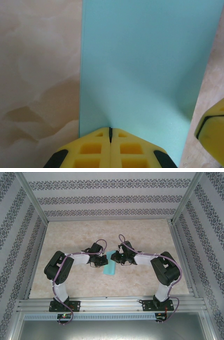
camera-to-sheet located at 140,63 distance - 0.097 m
lens-to-point 174,125 distance - 0.150 m
deeper object, point 58,104 vs point 210,158 - point 210,158
point 130,91 depth value - 0.098 m
camera distance difference point 122,68 vs point 6,106 - 0.031 m
point 60,52 distance from viewpoint - 0.066 m
distance between the sheet located at 140,63 and point 58,104 - 0.060 m
